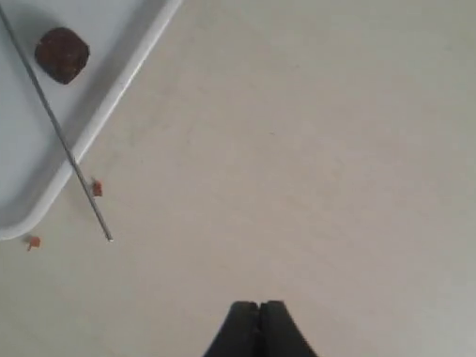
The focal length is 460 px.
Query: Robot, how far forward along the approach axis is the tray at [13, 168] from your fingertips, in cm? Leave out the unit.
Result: 14.8
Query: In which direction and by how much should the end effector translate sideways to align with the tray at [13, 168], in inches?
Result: left: 5.2
